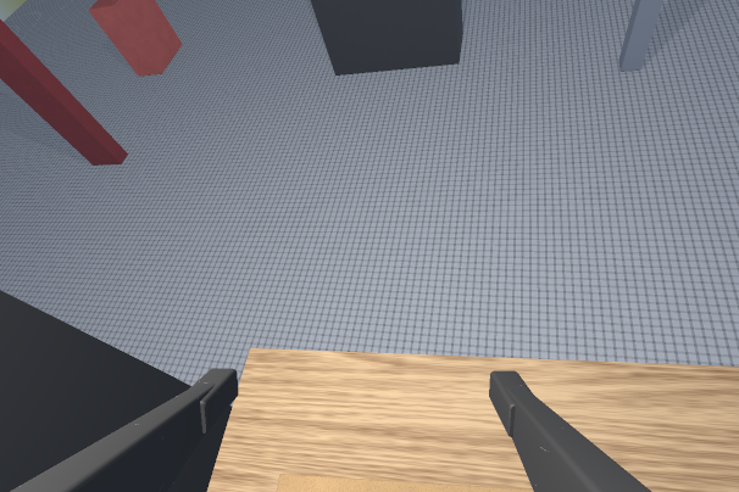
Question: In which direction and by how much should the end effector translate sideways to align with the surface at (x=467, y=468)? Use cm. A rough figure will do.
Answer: Something like 8 centimetres to the right.

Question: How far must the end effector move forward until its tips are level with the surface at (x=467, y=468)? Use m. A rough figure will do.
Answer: Roughly 0.22 metres ahead of the tips.

